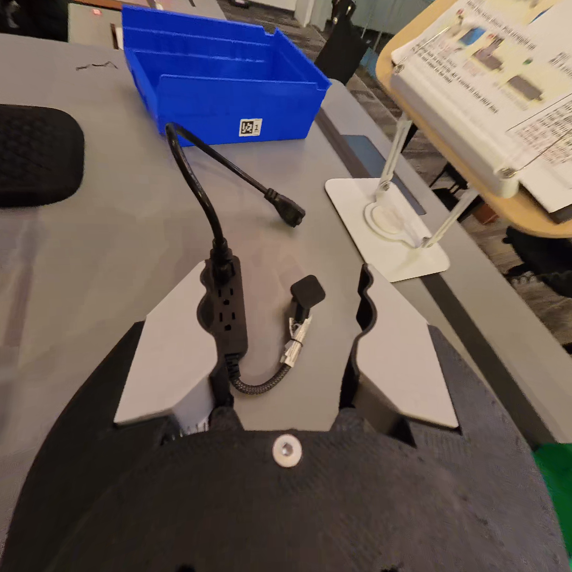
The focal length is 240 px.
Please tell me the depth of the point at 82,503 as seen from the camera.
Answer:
5 cm or so.
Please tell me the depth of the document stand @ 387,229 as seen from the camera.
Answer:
40 cm or so.
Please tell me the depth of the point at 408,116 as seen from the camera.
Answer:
31 cm or so.
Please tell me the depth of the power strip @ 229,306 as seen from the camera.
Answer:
26 cm or so.
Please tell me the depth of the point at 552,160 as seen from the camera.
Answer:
22 cm or so.
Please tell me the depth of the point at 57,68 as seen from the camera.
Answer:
42 cm or so.
